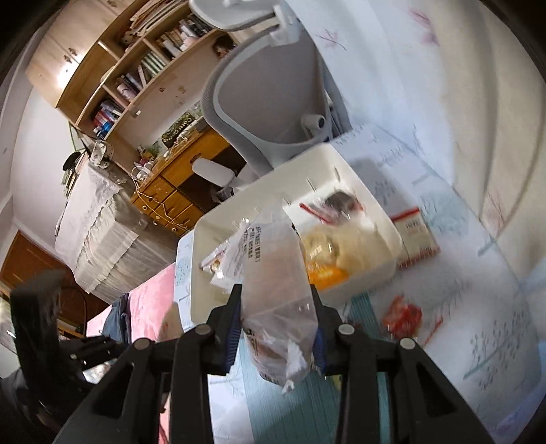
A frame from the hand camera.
farther from viewpoint the point at (196, 196) vs the point at (404, 218): the point at (196, 196)
the point at (95, 228) range from camera: 123 cm
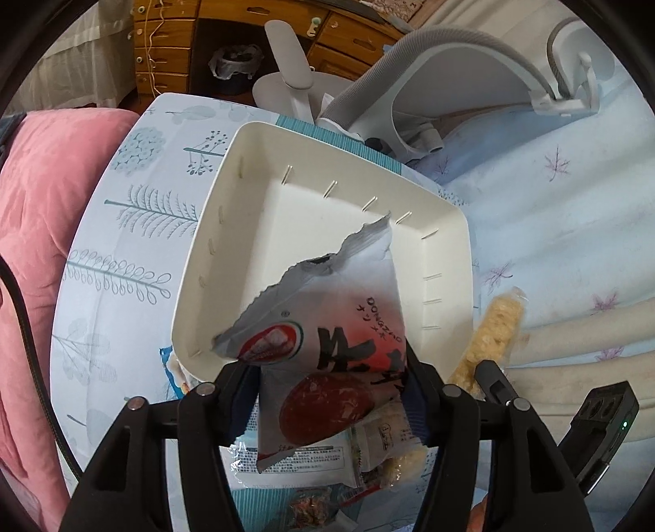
farther from viewpoint the point at (180, 194) vs the point at (499, 393): the point at (180, 194)
the point at (153, 164) range from camera: 25 cm
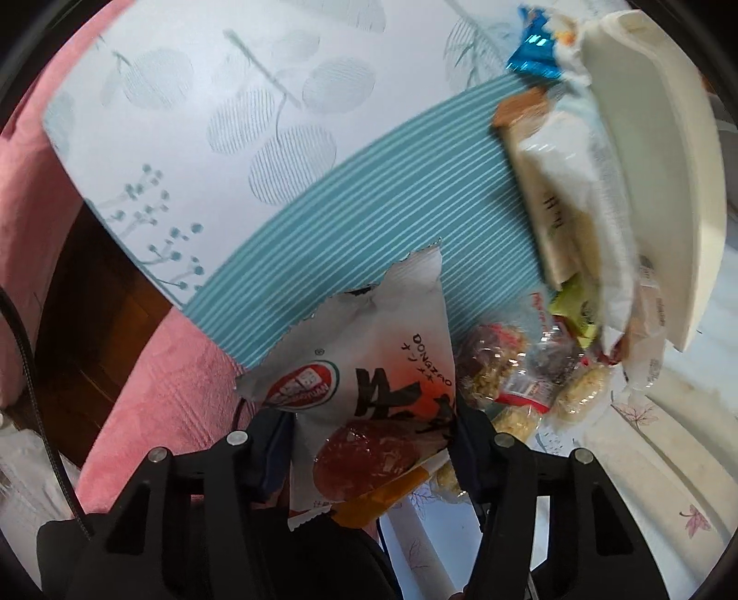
farther from viewpoint the point at (521, 515) vs the point at (179, 174): the point at (179, 174)
the point at (263, 247) range from camera: 12 cm
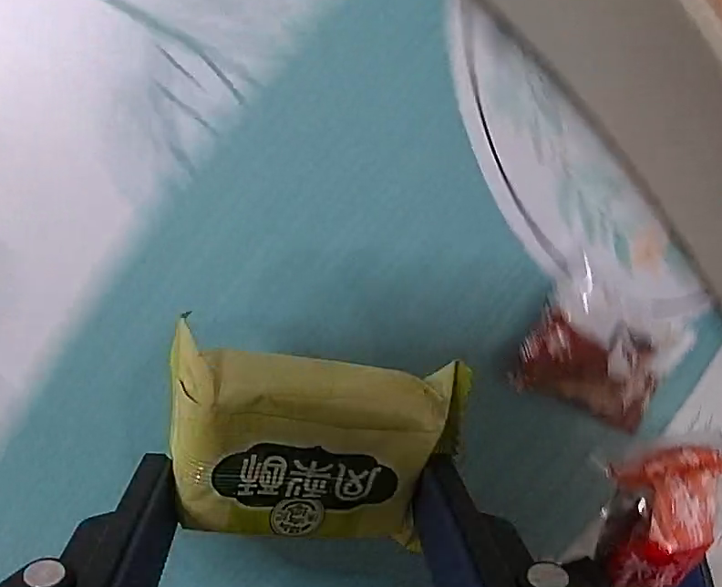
farther from viewpoint the point at (5, 216) vs the point at (716, 72): the point at (5, 216)
the point at (198, 549) range from camera: 18 cm
